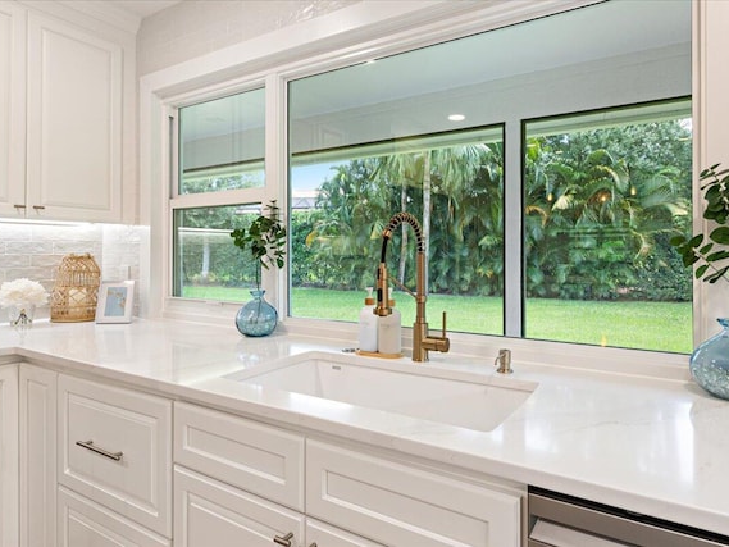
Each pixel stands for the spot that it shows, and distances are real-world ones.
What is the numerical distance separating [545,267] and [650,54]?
27.0 inches

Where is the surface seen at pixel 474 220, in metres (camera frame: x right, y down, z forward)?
(0.40, -0.19, 1.70)

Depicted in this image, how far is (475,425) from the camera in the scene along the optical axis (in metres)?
1.27

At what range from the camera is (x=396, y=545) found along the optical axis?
87cm

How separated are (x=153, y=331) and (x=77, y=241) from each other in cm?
89

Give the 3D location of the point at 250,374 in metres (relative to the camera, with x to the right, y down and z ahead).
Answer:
(-0.33, 0.29, 1.37)

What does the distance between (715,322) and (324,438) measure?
1.01 meters

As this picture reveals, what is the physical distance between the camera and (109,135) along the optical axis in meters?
2.41

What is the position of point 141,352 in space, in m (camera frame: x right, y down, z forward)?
(-0.75, 0.27, 1.61)

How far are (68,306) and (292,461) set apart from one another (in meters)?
1.93

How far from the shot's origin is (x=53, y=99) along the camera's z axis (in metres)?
2.20

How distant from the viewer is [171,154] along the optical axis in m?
2.52

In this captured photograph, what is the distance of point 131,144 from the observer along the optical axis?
2502 millimetres

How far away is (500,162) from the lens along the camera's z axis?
1656 millimetres

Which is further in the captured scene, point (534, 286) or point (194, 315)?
point (194, 315)

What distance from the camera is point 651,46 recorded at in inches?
53.6

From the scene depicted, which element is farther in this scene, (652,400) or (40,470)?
(40,470)

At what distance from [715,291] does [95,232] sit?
9.24 feet

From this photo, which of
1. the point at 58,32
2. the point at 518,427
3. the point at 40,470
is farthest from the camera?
the point at 58,32

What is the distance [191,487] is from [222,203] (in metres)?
1.41

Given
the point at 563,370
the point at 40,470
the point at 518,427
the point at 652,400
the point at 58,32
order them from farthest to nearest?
the point at 58,32, the point at 40,470, the point at 563,370, the point at 652,400, the point at 518,427

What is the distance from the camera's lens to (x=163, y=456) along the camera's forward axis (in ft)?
4.15

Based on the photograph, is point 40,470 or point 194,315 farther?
point 194,315
